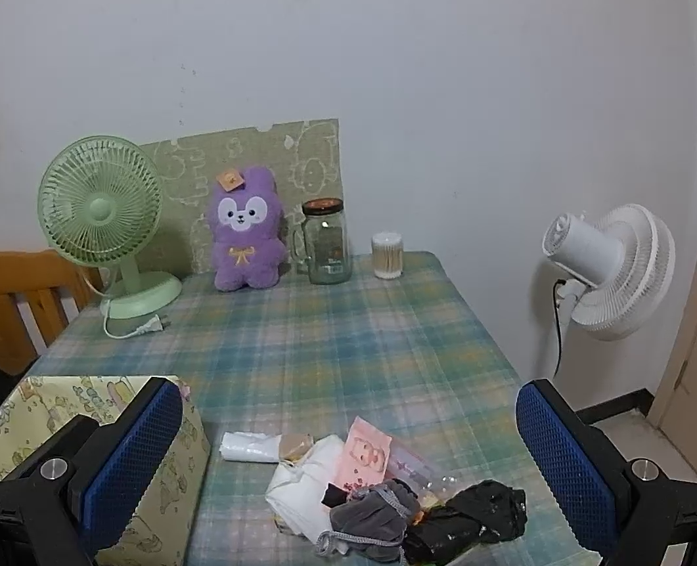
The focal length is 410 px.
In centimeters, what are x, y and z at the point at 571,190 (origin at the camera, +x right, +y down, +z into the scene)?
(51.0, -20.8, 80.9)

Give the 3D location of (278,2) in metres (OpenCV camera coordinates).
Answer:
(-0.130, -0.515, 0.609)

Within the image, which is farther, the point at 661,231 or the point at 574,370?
the point at 574,370

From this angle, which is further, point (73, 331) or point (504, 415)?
point (73, 331)

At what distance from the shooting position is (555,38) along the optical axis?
0.664 meters

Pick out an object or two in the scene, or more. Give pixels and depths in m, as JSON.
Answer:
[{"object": "yellow cartoon-print box", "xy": [155, 498], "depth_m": 0.231}, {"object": "purple plush", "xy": [245, 229], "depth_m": 0.687}, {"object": "pink packet", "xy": [368, 459], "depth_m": 0.306}, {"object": "small rolled white bag", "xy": [247, 447], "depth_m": 0.359}, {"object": "grey drawstring pouch", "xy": [375, 515], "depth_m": 0.246}, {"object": "black cloth", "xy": [477, 515], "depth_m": 0.236}]

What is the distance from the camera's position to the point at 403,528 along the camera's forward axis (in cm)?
24.3

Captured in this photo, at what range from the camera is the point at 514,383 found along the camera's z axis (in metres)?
0.431

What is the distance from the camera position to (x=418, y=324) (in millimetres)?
571

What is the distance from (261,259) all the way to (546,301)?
690mm

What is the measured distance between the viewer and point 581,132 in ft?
2.475

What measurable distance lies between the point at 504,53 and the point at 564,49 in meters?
0.158

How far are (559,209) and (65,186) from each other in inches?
38.42

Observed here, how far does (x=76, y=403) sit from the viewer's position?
1.083 feet

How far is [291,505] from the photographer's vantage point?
0.258 metres

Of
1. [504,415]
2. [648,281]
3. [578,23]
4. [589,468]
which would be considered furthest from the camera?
[578,23]

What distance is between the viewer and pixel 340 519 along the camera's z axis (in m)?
0.244

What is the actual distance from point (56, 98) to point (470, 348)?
0.910 metres
